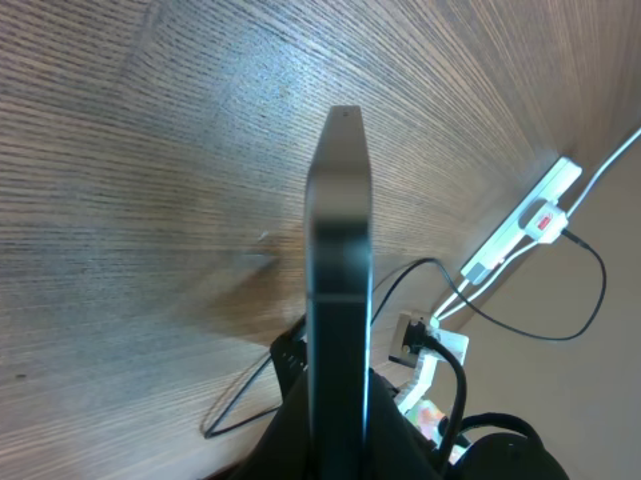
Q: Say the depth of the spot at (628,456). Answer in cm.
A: 80 centimeters
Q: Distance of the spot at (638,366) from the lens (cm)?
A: 80 centimeters
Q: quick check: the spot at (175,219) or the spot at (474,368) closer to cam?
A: the spot at (175,219)
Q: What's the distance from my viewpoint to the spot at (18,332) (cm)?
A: 18 centimeters
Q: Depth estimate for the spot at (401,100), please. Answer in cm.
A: 24 centimeters
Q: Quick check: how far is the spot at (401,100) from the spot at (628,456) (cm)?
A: 93 centimeters
